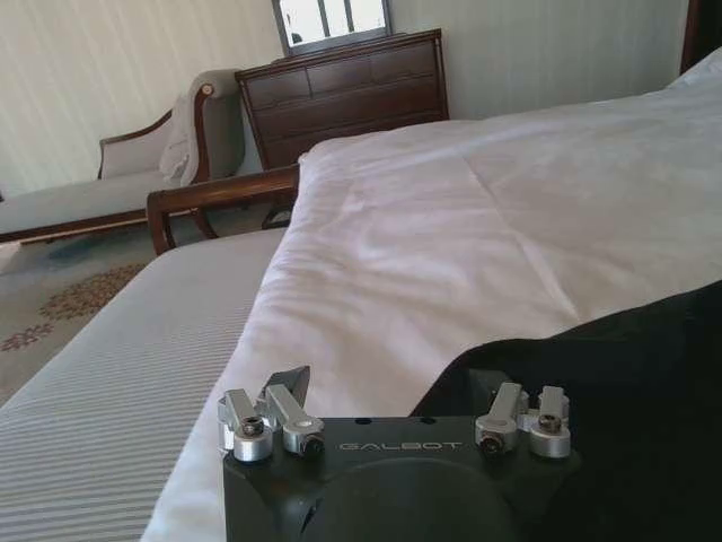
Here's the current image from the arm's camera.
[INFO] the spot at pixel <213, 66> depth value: 2.895 m
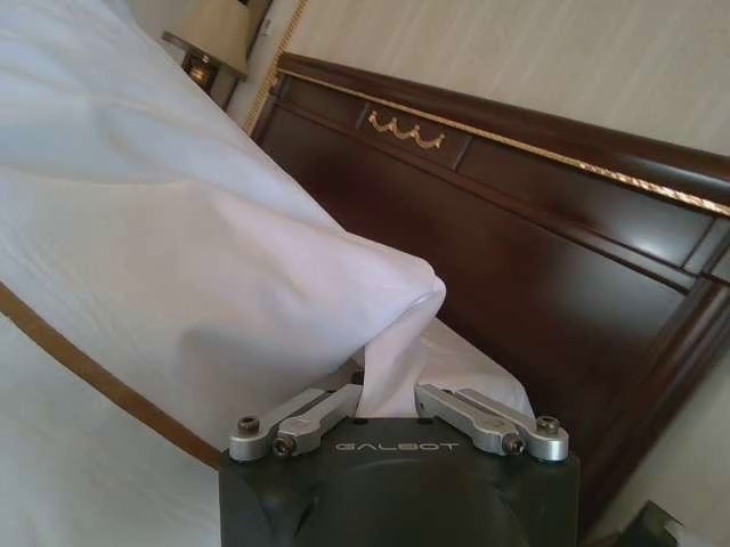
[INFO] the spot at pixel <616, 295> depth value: 0.763 m
